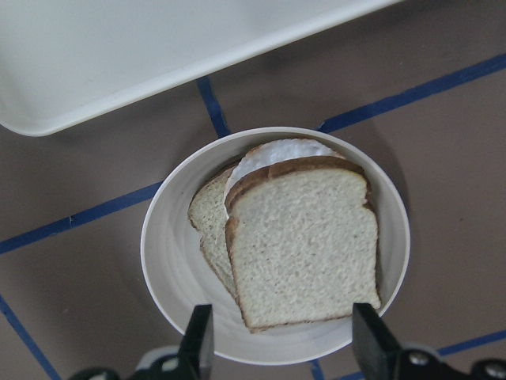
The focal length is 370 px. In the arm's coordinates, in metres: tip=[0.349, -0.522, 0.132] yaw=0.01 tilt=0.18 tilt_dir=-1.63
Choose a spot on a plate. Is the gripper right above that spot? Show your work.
Plate: pixel (182, 281)
Spot straight below the gripper: (273, 237)
Error right in the image ≈ -0.074 m
Error up in the image ≈ -0.053 m
Image right, in the arm's axes = (cos(yaw), sin(yaw)) = (cos(0.01), sin(0.01)) = (1.000, 0.010)
Image up, in the arm's axes = (-sin(yaw), cos(yaw)) = (-0.010, 1.000)
Move = error right × image right + error up × image up = -0.074 × (1.000, 0.010) + (-0.053) × (-0.010, 1.000) = (-0.073, -0.054) m
Goal = tip + move = (0.349, -0.522) + (-0.073, -0.054) = (0.276, -0.576) m
Length of the move = √((-0.073)² + (-0.054)²) = 0.091 m
Lined up (within 0.02 m)? 0.091 ≥ 0.02, so no
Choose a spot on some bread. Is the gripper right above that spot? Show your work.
Bread: pixel (301, 229)
Spot straight below the gripper: (273, 237)
Error right in the image ≈ 0.018 m
Error up in the image ≈ 0.006 m
Image right, in the arm's axes = (cos(yaw), sin(yaw)) = (cos(0.01), sin(0.01)) = (1.000, 0.010)
Image up, in the arm's axes = (-sin(yaw), cos(yaw)) = (-0.010, 1.000)
Move = error right × image right + error up × image up = 0.018 × (1.000, 0.010) + 0.006 × (-0.010, 1.000) = (0.018, 0.006) m
Goal = tip + move = (0.349, -0.522) + (0.018, 0.006) = (0.367, -0.516) m
Length of the move = √(0.018² + 0.006²) = 0.019 m
Lined up (within 0.02 m)? 0.019 < 0.02, so yes
